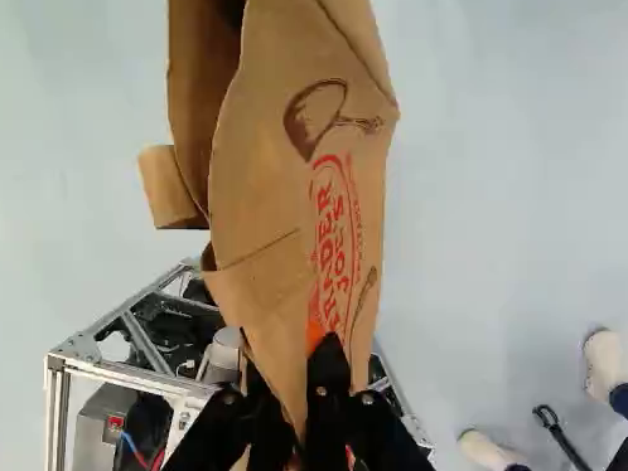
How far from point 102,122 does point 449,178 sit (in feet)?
3.244

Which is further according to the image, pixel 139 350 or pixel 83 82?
pixel 83 82

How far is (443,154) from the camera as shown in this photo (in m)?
0.904

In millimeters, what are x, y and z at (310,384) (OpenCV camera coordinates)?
(-1, 65, 125)

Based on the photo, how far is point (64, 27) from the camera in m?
0.796

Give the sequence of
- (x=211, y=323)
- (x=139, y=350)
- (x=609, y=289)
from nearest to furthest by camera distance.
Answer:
1. (x=139, y=350)
2. (x=211, y=323)
3. (x=609, y=289)

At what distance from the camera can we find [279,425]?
10.6 centimetres

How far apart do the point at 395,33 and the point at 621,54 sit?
0.632 m

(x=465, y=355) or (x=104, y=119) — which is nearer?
(x=104, y=119)

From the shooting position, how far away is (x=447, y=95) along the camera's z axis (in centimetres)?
87.9

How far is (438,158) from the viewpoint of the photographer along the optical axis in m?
0.904

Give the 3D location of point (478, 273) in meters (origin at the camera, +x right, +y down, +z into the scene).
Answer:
(0.515, 0.124, 0.969)

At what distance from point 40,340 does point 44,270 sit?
0.264 metres

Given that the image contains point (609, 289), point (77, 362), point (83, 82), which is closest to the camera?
point (77, 362)

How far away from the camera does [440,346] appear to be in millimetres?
1004

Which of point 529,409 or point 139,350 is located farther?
point 529,409

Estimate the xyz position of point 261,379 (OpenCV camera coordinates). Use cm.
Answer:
(-2.3, 6.2, 12.2)

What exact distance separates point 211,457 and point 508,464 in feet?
4.470

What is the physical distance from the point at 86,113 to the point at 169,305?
0.630 metres

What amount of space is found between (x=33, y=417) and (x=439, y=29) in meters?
1.833

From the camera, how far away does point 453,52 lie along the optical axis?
2.830 feet

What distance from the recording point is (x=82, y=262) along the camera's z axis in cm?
89.7

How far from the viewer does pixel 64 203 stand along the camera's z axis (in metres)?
0.866
